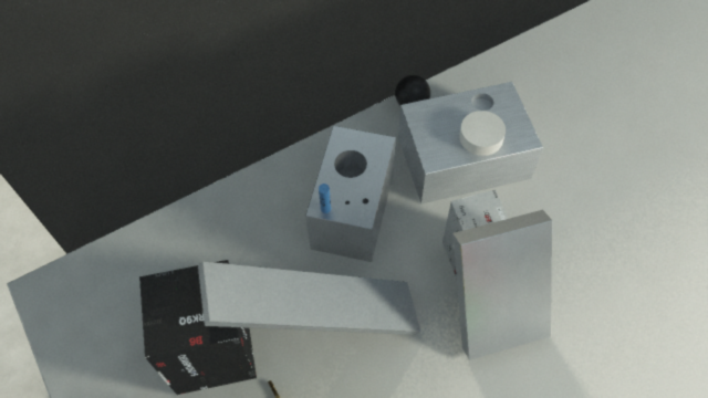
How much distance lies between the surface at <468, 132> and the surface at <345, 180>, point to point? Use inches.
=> 5.2
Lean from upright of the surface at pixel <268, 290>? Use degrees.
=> 54
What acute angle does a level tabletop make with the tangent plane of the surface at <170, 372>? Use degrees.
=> 90
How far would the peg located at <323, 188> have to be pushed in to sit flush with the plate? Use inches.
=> 1.4
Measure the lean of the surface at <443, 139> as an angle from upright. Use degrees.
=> 90
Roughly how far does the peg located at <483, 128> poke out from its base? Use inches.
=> 0.6
